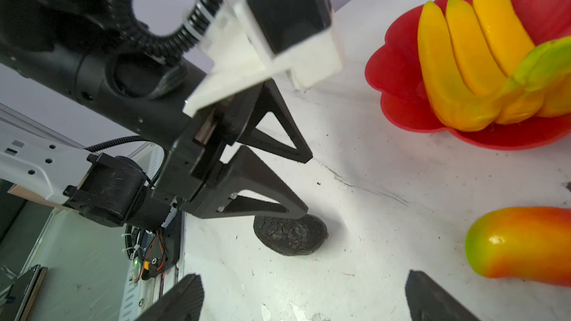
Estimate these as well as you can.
Of the red scalloped fruit bowl @ (x=558, y=5) and the mango @ (x=551, y=245), the one closer to the gripper's fingertips is the mango.
